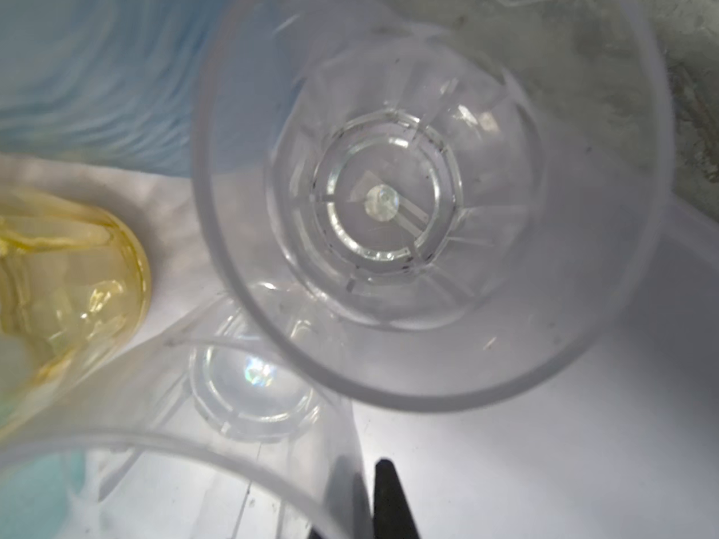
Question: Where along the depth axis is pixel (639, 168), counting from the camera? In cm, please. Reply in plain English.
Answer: Seen from the camera, pixel (639, 168) lies at a depth of 16.1 cm.

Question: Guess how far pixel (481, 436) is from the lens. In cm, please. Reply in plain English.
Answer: In camera coordinates, pixel (481, 436) has a depth of 16.5 cm.

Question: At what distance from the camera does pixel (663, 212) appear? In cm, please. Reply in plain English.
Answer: The distance between the lens and pixel (663, 212) is 16.1 cm.

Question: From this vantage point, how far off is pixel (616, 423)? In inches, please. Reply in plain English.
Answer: Measured from the camera, pixel (616, 423) is 6.6 in away.

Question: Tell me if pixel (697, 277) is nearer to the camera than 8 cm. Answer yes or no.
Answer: No

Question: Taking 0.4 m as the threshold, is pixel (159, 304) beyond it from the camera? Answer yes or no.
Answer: No

